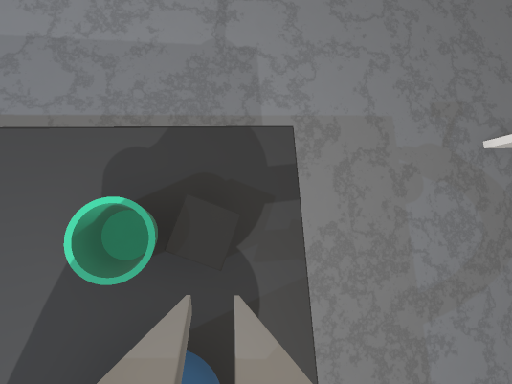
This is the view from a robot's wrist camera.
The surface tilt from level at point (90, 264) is 88 deg.
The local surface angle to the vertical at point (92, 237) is 2 deg.
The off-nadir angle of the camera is 16 deg.
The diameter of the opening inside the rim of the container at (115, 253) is 4cm.
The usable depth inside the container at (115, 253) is 6cm.
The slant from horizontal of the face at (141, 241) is 0 deg.
